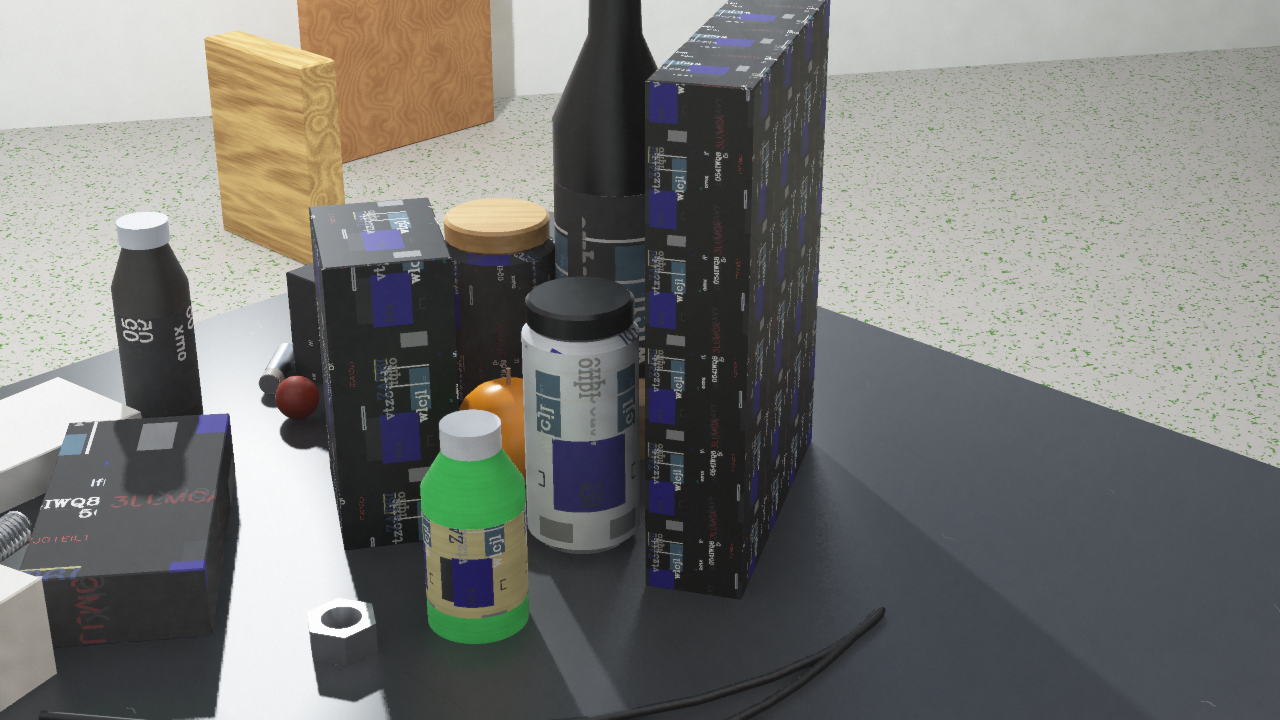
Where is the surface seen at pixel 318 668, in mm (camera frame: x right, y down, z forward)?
(-157, 151, 887)

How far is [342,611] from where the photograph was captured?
907mm

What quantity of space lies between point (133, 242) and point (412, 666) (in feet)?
1.109

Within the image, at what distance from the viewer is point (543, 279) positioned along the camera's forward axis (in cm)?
111.3

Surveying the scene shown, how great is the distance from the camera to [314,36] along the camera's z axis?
153.14 inches

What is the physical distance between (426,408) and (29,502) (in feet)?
0.830

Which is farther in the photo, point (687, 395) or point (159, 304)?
point (159, 304)

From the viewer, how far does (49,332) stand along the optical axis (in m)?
3.205

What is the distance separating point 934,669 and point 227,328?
23.56 inches

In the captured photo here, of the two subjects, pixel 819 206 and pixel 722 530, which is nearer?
pixel 722 530

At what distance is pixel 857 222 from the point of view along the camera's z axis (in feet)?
12.156

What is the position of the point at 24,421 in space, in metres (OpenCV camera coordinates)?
(-0.364, 0.036, 1.075)

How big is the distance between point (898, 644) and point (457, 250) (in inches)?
14.77

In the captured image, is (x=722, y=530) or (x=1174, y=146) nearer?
(x=722, y=530)

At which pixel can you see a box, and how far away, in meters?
(383,359), 0.947 meters

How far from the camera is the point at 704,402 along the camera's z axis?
2.955ft

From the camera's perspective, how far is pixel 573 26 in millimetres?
4495

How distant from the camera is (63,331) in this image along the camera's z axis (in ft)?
10.529
